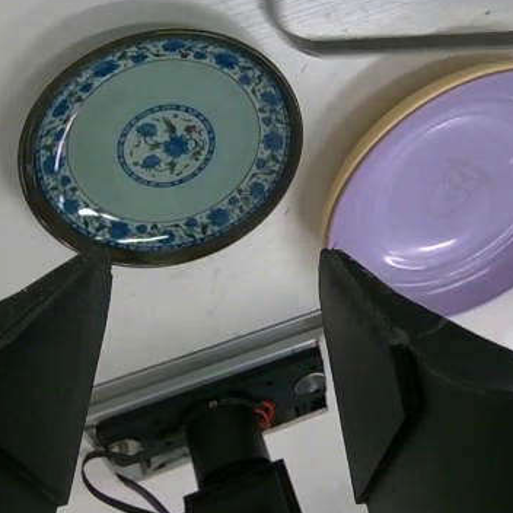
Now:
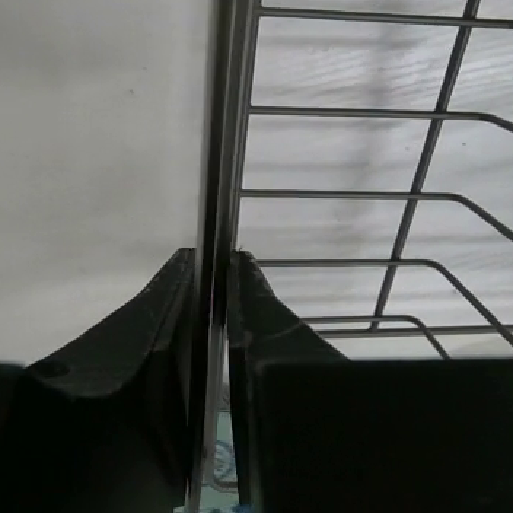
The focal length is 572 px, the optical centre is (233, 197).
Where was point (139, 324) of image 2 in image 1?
on the gripper
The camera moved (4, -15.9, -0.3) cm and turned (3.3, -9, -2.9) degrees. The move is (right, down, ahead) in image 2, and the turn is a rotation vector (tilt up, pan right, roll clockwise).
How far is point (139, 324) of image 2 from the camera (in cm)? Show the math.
In image 1: it moves with the camera, so can't triangulate
Depth by eye ≈ 9.3 cm
